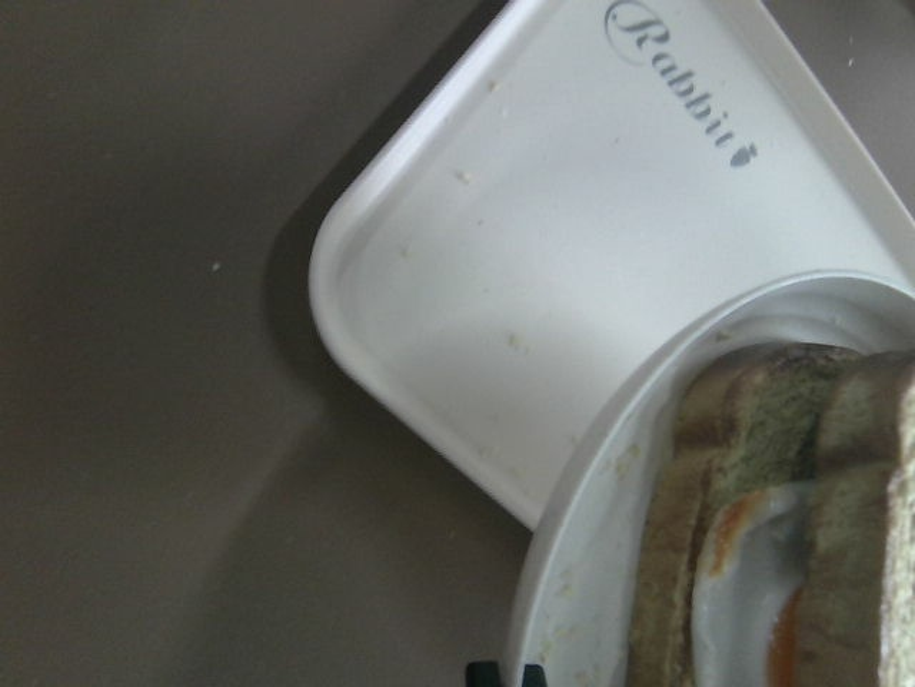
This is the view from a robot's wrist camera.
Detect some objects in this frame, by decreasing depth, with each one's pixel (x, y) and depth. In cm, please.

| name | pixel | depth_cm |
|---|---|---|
| white plastic tray | [591, 179] | 24.4 |
| sandwich | [778, 528] | 16.9 |
| white bowl | [574, 598] | 16.6 |

